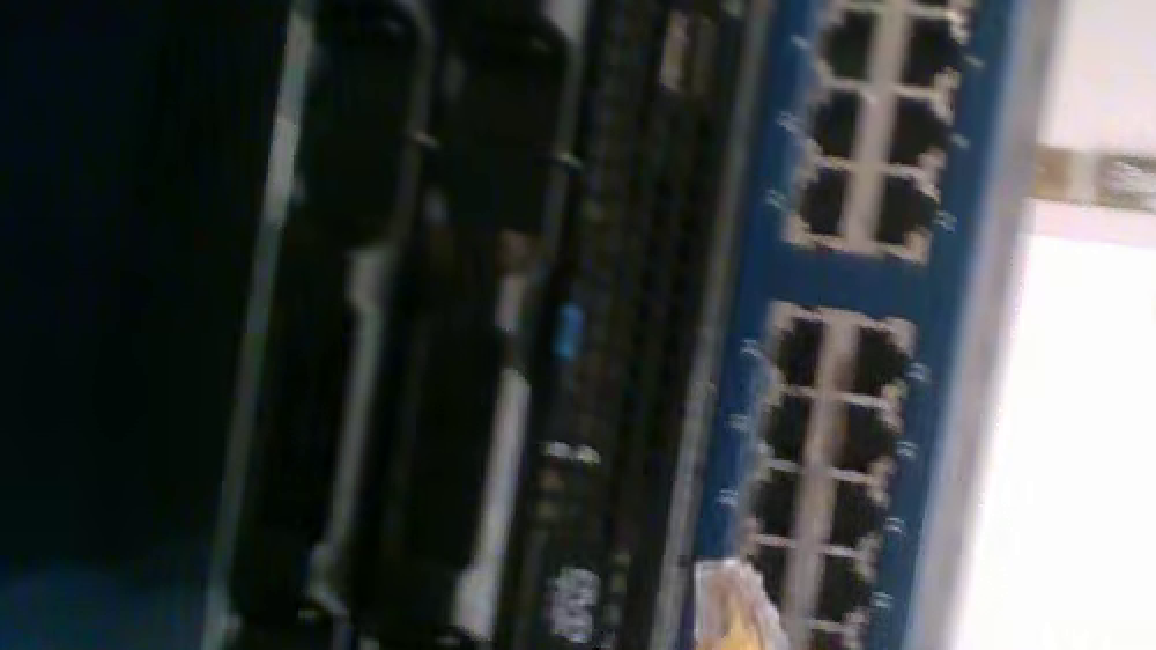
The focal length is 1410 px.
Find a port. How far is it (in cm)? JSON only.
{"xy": [849, 38], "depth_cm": 24.7}
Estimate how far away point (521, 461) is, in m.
0.250
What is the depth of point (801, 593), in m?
0.254
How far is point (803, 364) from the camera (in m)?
0.251
